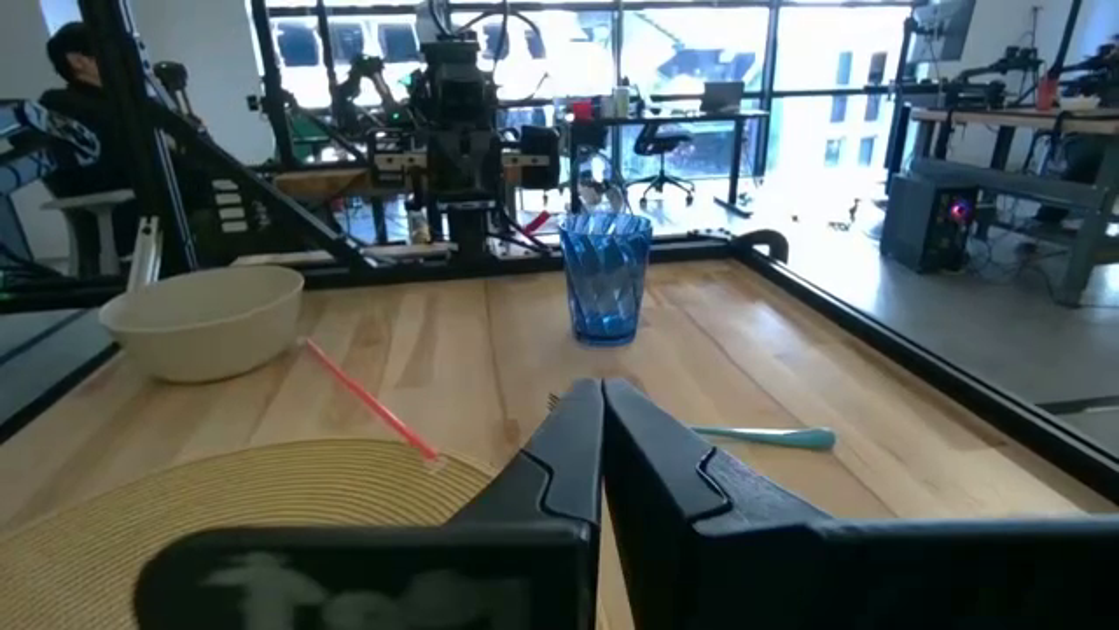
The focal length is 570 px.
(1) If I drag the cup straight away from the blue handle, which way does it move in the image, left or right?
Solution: Left
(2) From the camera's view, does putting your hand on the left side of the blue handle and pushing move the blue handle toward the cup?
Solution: No
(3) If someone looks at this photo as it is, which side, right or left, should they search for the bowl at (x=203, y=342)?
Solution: Left
